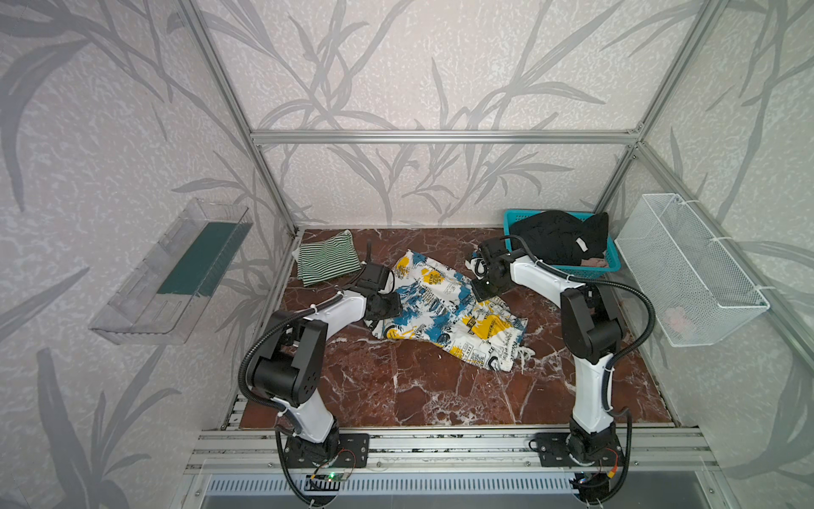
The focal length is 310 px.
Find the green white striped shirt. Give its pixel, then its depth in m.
(319, 261), 1.103 m
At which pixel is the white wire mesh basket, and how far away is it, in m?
(689, 301), 0.785 m
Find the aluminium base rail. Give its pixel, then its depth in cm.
(218, 451), 76.3 cm
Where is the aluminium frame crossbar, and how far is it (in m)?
(258, 136), 0.957 m
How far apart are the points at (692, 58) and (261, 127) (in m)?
1.20
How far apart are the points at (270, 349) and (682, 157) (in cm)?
107.5
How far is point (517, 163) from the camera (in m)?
1.07
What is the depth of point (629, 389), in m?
0.86
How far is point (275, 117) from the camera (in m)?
0.94
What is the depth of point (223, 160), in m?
0.88
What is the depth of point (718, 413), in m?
0.73
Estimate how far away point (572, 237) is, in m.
1.06
